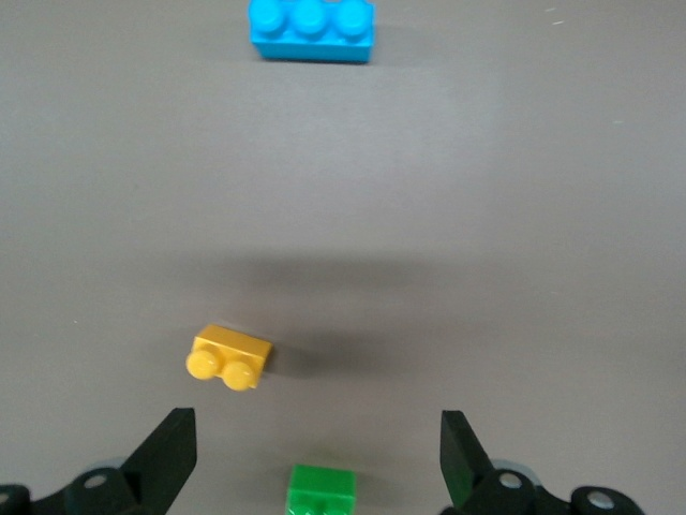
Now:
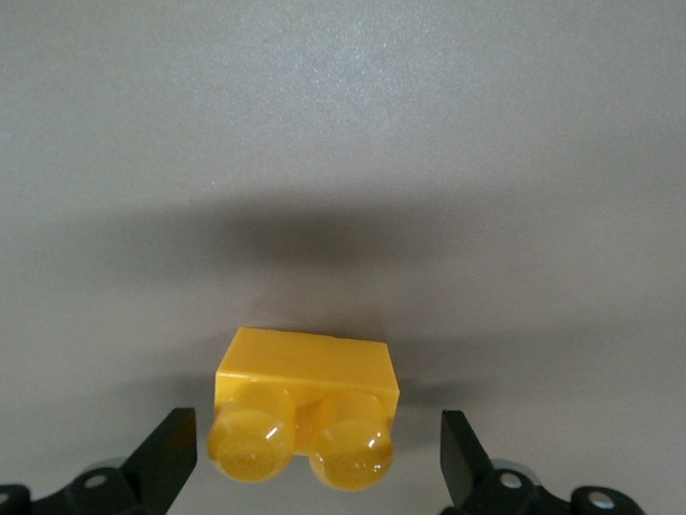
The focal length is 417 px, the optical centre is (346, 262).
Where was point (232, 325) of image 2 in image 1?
[206, 322]
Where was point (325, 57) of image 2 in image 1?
[262, 225]
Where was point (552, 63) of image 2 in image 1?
[350, 242]
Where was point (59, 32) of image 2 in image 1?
[165, 200]
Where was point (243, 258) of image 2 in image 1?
[216, 295]
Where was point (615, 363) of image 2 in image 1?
[372, 372]
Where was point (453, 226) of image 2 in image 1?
[305, 298]
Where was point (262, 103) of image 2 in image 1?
[235, 238]
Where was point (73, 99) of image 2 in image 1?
[163, 223]
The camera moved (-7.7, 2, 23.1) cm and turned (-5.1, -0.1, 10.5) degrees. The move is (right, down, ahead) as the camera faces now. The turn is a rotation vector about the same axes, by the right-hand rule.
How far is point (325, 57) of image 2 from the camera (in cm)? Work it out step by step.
Match in image 1: (262, 225)
Lens distortion: small
With the camera's turn undone = (262, 225) rotated by (5.1, 0.1, -10.5) degrees = (253, 204)
Shift in y = 204 − 57 = 147 px
Pixels from centre = 204 − 262 = -58 px
Depth = (focal length × move down − pixels from centre × move ahead) / shift = (417 × 2 − (-58) × 23.1) / 147 = (834 − (-1339.8)) / 147 = 2173.8 / 147 = 14.8 cm
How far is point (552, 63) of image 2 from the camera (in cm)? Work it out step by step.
Match in image 1: (350, 242)
Lens distortion: small
With the camera's turn undone = (350, 242) rotated by (5.1, 0.1, -10.5) degrees = (344, 204)
Shift in x = 344 − 552 = -208 px
Pixels from centre = 344 − 346 = -2 px
Depth = (focal length × move right − pixels from centre × move ahead) / shift = (417 × (-7.7) − (-2) × 23.1) / (-208) = (-3210.9 − (-46.2)) / (-208) = -3164.7 / (-208) = 15.2 cm
